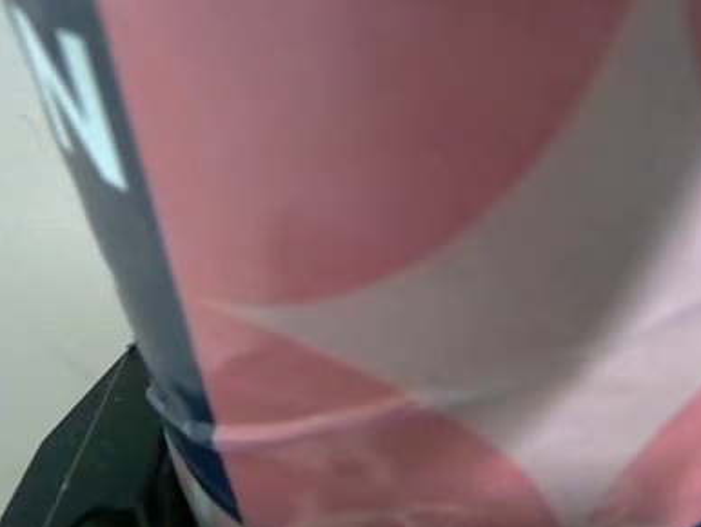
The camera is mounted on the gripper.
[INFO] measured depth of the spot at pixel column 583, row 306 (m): 0.049
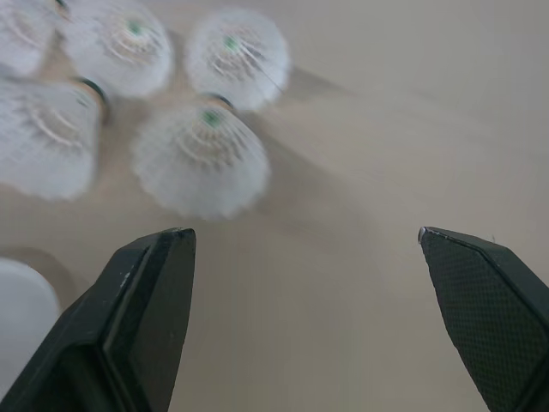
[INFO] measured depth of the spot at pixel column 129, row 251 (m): 0.077
